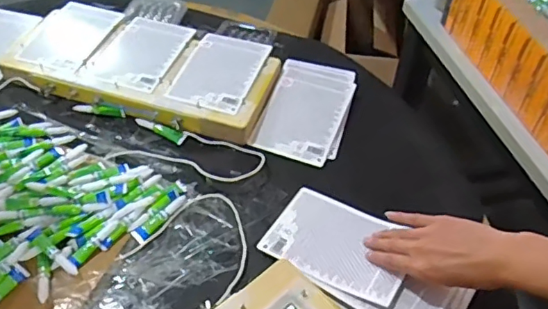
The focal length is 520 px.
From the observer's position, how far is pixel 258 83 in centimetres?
78.8

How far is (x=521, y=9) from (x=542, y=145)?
0.20 m

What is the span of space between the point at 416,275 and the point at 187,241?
0.28 meters

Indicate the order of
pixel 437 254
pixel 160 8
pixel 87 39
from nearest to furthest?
pixel 437 254 < pixel 87 39 < pixel 160 8

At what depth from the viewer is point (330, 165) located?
73.9cm

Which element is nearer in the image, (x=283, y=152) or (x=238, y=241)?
(x=238, y=241)

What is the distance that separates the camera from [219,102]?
756 mm

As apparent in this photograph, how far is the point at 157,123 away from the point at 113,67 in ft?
0.41

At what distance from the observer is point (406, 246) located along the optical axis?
22.21 inches

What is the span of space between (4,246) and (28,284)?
0.204 feet

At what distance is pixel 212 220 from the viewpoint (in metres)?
0.67

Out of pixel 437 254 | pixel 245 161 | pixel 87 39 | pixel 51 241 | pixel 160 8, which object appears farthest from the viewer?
pixel 160 8

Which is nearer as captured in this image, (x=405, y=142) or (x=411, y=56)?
(x=405, y=142)

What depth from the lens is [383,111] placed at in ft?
2.67

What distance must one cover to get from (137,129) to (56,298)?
285 millimetres

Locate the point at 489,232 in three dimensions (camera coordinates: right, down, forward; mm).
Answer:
(211, 77, 527)

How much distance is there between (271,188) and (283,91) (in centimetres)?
18.6

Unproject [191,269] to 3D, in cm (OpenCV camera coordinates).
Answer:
(-10.0, 13.9, 61.9)

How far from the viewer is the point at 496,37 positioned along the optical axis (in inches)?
32.03

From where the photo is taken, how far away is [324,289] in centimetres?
58.6

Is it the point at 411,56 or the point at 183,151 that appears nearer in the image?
the point at 183,151

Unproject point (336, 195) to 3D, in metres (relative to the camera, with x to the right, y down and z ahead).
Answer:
(0.081, 0.054, 0.686)

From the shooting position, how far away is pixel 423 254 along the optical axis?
0.55 m
